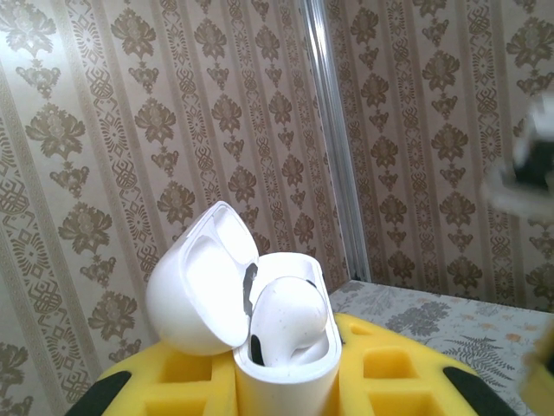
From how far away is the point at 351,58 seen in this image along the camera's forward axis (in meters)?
0.748

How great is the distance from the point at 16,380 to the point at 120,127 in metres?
0.359

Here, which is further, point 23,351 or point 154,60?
point 154,60

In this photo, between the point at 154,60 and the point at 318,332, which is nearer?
the point at 318,332

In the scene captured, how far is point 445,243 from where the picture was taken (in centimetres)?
70.6

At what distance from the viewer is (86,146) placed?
47.3 centimetres

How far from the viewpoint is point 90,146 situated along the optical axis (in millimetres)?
477

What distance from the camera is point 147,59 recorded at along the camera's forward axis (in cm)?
53.1

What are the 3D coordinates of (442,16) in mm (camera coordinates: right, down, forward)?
(293, -345, 601)

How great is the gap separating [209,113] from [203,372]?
23.13 inches

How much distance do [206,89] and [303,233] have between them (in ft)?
1.203

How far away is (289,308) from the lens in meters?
0.070

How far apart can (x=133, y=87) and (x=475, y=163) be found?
60.9 cm

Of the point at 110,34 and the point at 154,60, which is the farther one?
the point at 154,60

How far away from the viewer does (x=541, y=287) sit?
598 millimetres

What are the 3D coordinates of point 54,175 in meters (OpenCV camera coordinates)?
(-0.302, -0.044, 0.448)

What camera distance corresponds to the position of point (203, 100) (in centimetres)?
59.9

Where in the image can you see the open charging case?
(208, 295)
